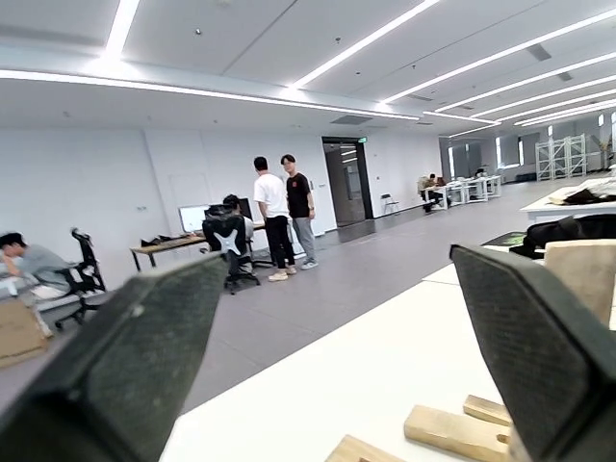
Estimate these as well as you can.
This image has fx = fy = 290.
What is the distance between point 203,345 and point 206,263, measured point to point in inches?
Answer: Approximately 0.9 inches.
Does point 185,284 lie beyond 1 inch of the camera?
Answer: Yes.
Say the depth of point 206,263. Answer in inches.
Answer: Approximately 3.3 inches.
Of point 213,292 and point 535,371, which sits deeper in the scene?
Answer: Point 213,292.
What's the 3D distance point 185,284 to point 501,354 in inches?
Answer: Approximately 3.1 inches.
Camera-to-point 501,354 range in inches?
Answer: Approximately 2.8 inches.
